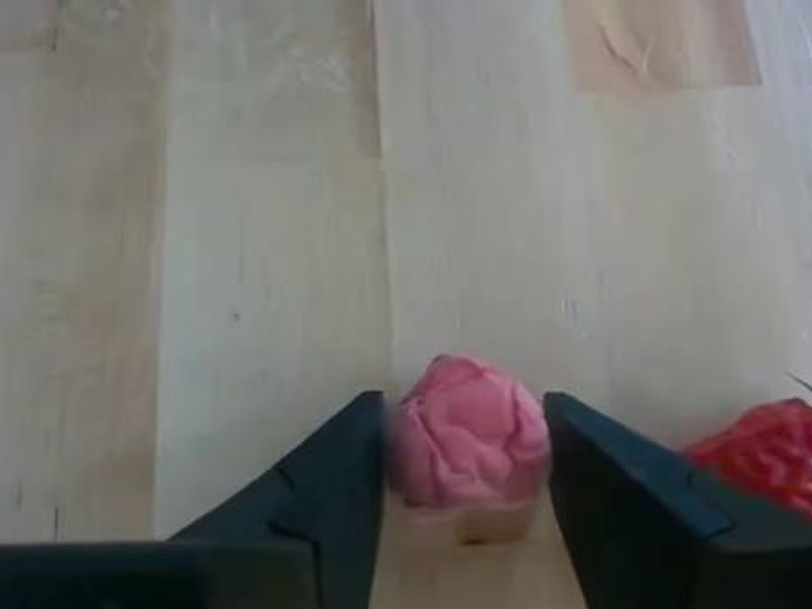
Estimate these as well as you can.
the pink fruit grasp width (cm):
2.6
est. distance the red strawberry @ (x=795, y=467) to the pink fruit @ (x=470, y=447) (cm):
5.0
